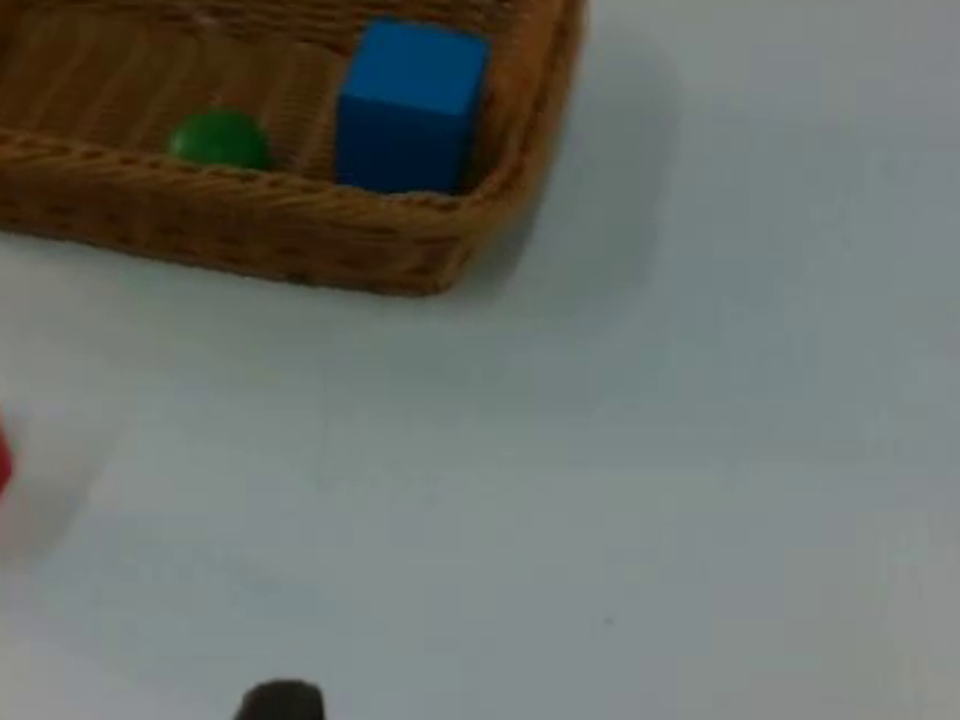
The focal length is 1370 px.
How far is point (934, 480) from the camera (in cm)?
48.0
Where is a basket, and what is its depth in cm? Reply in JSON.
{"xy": [16, 68], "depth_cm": 62.2}
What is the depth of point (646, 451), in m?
0.49
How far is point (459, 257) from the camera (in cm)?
51.7
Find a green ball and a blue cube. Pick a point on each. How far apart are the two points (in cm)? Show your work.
Green ball: at (221, 136), depth: about 53.1 cm
Blue cube: at (417, 75), depth: about 52.7 cm
Gap in the image plane: about 7.9 cm
Depth gap = 53.1 - 52.7 = 0.4 cm
Distance = sqrt(gap in the image plane^2 + depth gap^2) = sqrt(7.9^2 + 0.4^2) = 7.9 cm
